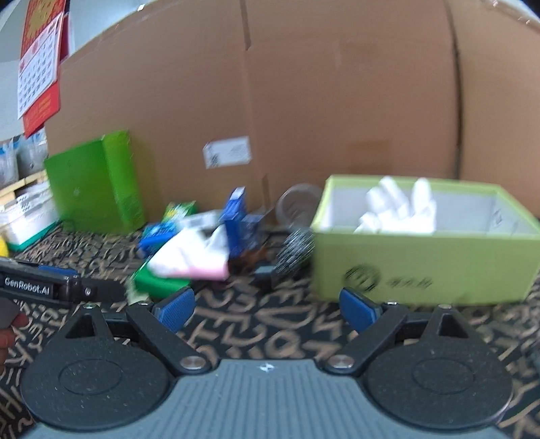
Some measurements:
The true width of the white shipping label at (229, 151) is 1.8in.
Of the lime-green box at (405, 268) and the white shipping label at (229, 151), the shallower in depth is the lime-green box.
